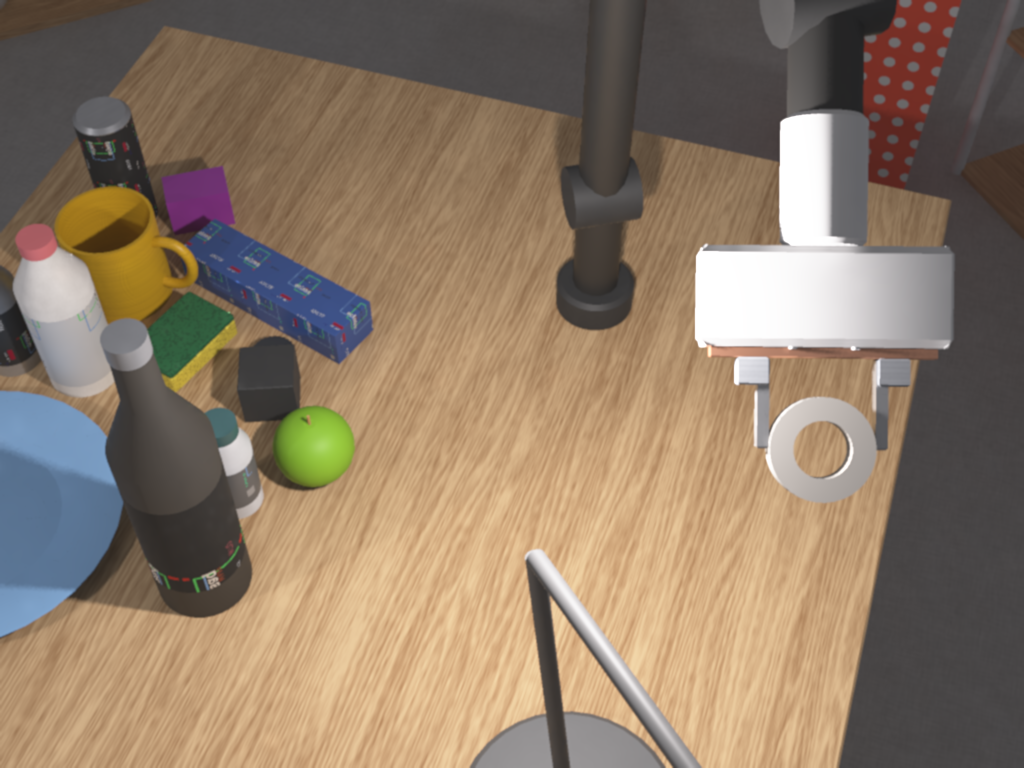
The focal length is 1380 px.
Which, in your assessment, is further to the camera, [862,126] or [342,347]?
[342,347]

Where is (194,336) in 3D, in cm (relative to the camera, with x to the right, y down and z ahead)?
(-28.6, -4.3, 124.5)

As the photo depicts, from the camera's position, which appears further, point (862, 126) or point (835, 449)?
point (835, 449)

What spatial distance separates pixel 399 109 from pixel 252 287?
0.319m

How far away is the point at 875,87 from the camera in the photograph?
2.092 m

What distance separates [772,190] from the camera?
1.400m

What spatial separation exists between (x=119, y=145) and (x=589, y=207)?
44.7cm

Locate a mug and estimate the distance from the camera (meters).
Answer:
(127, 269), 1.239 meters

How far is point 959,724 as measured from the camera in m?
1.724

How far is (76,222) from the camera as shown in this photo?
1275mm

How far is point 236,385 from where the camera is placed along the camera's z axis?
4.081ft

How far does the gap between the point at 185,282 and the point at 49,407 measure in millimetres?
169

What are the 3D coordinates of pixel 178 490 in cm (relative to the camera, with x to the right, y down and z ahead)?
(-23.2, 7.4, 96.3)

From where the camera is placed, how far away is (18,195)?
2.309 m

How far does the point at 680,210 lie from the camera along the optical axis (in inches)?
54.41

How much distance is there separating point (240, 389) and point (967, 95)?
68.41 inches

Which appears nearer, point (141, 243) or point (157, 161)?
point (141, 243)

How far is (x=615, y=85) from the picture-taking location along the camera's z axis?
106.5 centimetres
